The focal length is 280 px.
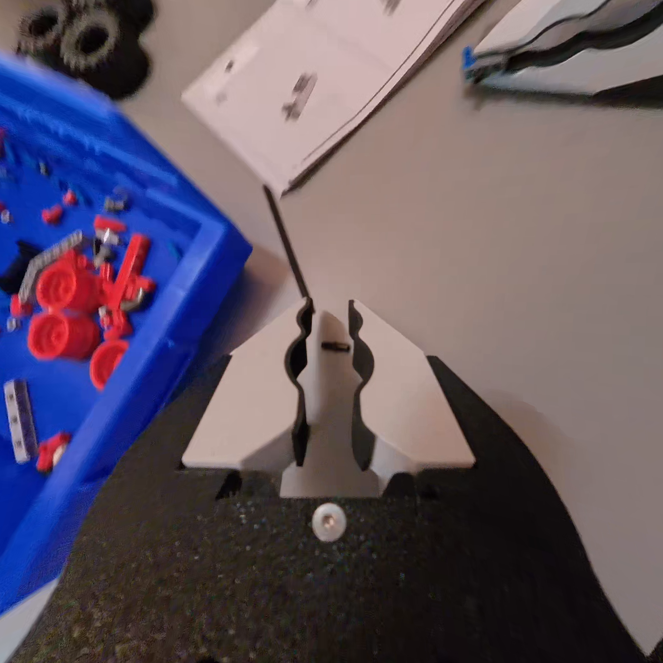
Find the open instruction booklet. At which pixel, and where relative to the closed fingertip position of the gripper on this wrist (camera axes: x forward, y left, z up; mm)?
[323, 71], offset (40, 6, 165)

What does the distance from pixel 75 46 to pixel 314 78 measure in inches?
7.31

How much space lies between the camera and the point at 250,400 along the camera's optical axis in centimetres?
7.9

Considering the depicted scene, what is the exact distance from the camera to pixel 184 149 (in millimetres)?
207

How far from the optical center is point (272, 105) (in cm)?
19.7

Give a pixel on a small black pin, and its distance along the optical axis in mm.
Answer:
[335,346], 164 mm

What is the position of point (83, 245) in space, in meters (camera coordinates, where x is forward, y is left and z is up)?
(0.201, 0.179, 0.062)

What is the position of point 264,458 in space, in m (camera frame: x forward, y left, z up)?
(0.066, 0.016, -0.030)

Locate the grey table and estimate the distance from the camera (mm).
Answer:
(466, 251), 160 mm

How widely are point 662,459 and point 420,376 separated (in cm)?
14.1

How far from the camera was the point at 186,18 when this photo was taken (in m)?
0.227

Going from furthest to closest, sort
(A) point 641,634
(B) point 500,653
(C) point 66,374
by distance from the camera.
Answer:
(C) point 66,374, (A) point 641,634, (B) point 500,653

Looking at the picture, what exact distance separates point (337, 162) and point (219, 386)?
16.8cm

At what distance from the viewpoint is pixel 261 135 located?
7.66 inches

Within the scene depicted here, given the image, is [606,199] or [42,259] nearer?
[606,199]

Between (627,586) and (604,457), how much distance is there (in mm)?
55

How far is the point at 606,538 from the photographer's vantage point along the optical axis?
5.09 inches

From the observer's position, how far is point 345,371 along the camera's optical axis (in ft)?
0.533

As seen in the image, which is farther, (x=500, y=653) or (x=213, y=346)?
(x=213, y=346)

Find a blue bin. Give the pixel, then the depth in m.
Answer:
(201, 258), 0.131 m

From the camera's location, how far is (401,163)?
0.576 feet
